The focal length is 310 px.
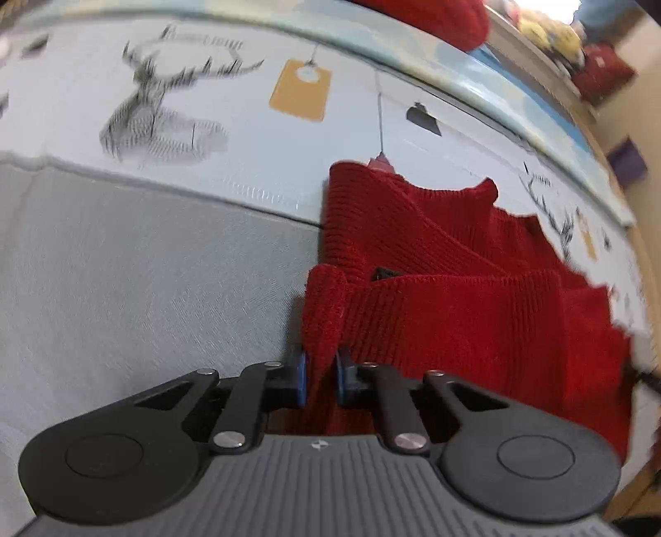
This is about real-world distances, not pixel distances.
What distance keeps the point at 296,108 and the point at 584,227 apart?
0.640m

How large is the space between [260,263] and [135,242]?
9.4 centimetres

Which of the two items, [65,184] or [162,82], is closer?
[65,184]

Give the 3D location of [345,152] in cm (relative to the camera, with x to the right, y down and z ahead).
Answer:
(2.2, -12.6, 29.2)

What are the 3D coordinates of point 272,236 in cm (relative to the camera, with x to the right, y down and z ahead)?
(-3.8, -3.1, 22.9)

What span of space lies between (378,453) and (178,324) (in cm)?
16.3

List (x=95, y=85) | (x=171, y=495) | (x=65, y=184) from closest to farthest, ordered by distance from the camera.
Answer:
(x=171, y=495) < (x=65, y=184) < (x=95, y=85)

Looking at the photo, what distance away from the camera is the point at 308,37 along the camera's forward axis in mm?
375

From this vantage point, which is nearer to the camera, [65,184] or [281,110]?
[65,184]

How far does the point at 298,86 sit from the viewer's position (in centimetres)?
31.2

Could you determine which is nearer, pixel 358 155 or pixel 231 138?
pixel 231 138

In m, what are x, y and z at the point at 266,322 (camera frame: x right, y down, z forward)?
(-0.038, 0.030, 0.203)

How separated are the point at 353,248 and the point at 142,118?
23.4cm

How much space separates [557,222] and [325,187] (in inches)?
17.69

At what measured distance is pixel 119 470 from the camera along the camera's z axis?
0.043m

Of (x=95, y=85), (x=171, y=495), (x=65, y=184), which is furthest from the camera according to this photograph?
(x=95, y=85)

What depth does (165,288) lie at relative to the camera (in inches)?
7.36

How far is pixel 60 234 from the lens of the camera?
0.168 metres

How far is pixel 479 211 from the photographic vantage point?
0.296 meters

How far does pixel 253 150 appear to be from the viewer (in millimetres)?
255

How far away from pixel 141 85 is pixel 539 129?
0.839m

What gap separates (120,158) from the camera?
20.7 cm

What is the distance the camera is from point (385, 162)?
0.309 metres
